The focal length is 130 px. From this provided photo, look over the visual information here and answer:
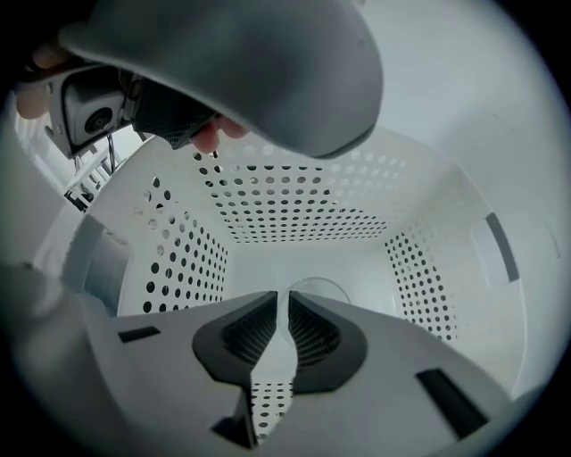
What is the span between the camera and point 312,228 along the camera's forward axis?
0.667ft

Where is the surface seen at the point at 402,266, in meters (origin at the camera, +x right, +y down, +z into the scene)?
(0.207, 0.069, 0.191)

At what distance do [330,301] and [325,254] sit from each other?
0.16m

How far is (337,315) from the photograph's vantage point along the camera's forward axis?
0.212ft

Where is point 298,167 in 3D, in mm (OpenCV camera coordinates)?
(11, -56, 120)

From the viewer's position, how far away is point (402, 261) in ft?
0.63

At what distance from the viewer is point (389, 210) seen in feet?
0.57

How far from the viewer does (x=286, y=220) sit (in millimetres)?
184

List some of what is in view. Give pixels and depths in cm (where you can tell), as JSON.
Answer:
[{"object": "clear cup", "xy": [328, 286]}, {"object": "basket floor", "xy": [294, 259], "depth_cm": 23.9}]

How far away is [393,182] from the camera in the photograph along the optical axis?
13.3 centimetres

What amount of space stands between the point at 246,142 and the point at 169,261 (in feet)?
0.41

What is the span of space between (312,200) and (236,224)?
0.11 m

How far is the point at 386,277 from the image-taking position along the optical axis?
8.70 inches

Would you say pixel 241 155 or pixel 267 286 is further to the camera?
pixel 267 286

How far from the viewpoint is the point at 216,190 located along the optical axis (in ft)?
0.44

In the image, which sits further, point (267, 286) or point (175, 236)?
point (267, 286)

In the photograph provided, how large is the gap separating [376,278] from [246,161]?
0.29 metres

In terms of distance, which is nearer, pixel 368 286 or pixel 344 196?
pixel 344 196
